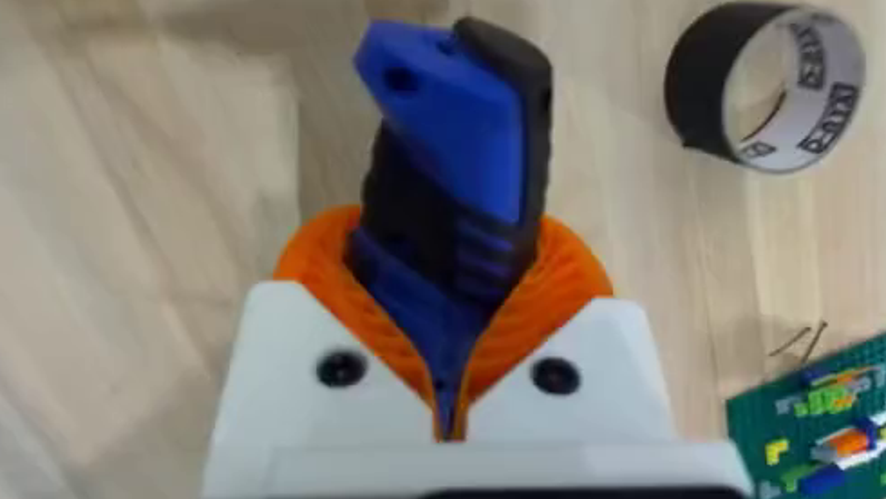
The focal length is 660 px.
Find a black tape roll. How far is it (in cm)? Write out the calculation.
Location: (798, 134)
Edge pixels: (671, 54), (854, 109)
Apparent span = √((854 − 671)² + (109 − 54)²) = 191 px
Actual span ≈ 9.8 cm
Depth = focal length × actual span ÷ apparent span = 660 × 9.8 ÷ 191 = 33.9 cm
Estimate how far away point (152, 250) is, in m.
0.32
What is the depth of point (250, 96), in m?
0.31
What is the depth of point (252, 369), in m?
0.13
